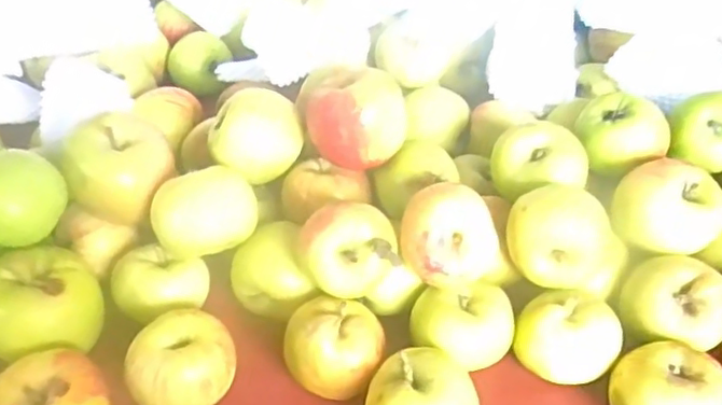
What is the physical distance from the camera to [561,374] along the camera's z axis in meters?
0.41

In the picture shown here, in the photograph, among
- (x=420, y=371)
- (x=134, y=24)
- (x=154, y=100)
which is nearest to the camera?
(x=420, y=371)

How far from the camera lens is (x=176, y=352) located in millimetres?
393

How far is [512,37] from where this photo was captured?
1.894 feet

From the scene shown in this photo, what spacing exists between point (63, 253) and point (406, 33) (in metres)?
0.32

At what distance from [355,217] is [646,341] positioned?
197 millimetres

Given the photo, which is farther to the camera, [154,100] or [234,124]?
[154,100]

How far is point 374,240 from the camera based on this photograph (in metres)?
0.40

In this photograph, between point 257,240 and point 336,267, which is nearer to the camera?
point 336,267

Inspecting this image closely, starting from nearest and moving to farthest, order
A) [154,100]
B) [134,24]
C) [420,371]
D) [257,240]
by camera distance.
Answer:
[420,371] → [257,240] → [154,100] → [134,24]

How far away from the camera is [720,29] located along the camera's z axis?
619 mm

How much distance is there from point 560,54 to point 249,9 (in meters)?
0.31

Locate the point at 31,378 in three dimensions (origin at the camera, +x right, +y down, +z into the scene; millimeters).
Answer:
(-181, 97, 376)

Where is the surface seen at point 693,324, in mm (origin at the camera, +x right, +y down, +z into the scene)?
(205, 76, 422)

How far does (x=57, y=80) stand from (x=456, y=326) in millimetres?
341

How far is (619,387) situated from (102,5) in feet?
1.78

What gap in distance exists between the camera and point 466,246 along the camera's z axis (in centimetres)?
41.1

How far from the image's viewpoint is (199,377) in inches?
15.41

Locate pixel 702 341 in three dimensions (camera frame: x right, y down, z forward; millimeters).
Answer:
(212, 87, 424)

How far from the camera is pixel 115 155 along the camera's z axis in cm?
44.0

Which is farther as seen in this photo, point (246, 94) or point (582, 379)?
point (246, 94)

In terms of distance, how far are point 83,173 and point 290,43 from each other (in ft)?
0.92

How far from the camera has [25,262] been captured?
0.41 meters
